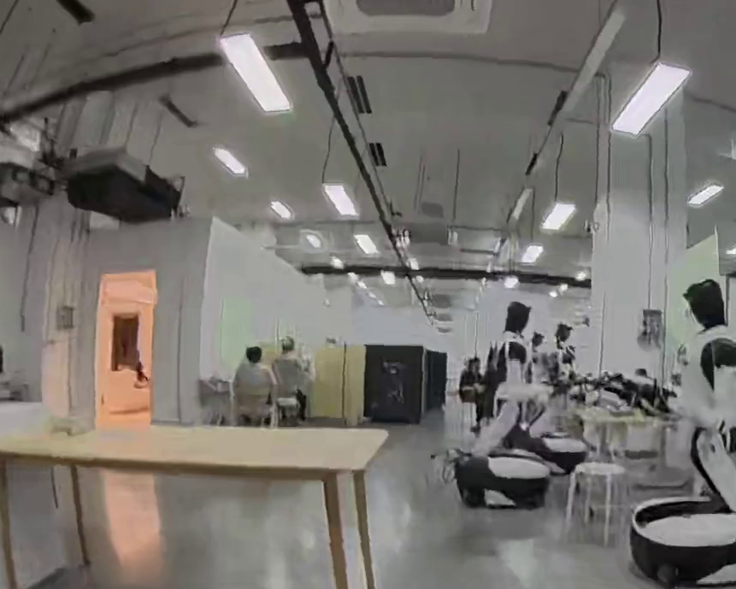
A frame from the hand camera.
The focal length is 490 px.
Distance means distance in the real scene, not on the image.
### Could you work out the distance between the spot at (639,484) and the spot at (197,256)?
roughly 6.3 m

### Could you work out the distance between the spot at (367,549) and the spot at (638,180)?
roughly 5.4 m

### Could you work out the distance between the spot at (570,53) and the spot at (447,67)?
roughly 1.7 m

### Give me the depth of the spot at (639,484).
roughly 3.7 m

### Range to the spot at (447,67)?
roughly 6.4 m

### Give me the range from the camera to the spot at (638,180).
roughly 5.4 m

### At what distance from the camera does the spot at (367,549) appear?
roughly 2.0 m

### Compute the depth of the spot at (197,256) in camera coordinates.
roughly 6.9 m

